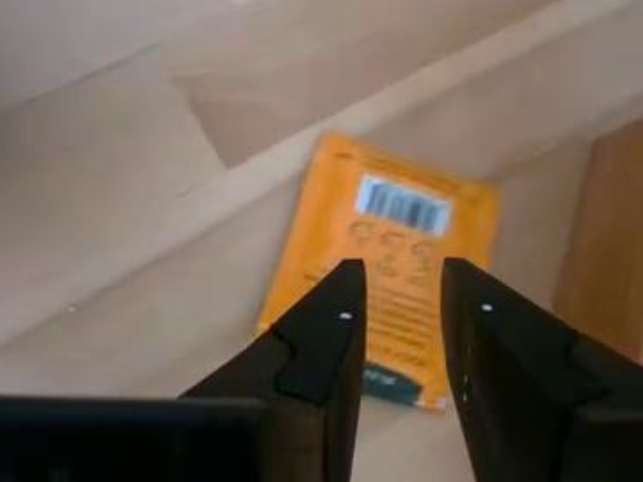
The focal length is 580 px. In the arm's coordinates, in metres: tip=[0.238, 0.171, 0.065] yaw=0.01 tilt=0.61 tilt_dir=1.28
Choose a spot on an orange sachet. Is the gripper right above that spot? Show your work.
Orange sachet: at (384, 260)
Going straight down, the gripper lands at: (322, 301)
Offset right in the image ~ 0.019 m
Offset up in the image ~ 0.012 m
Image right, in the arm's axes = (cos(yaw), sin(yaw)) = (cos(0.01), sin(0.01)) = (1.000, 0.010)
Image up, in the arm's axes = (-sin(yaw), cos(yaw)) = (-0.010, 1.000)
Move = offset right * image right + offset up * image up = 0.019 * (1.000, 0.010) + 0.012 * (-0.010, 1.000) = (0.019, 0.012) m
New position = tip + move = (0.238, 0.171) + (0.019, 0.012) = (0.257, 0.183) m
Length of the move = sqrt(0.019**2 + 0.012**2) = 0.022 m
Lined up (within 0.02 m)? 0.022 >= 0.02, so no
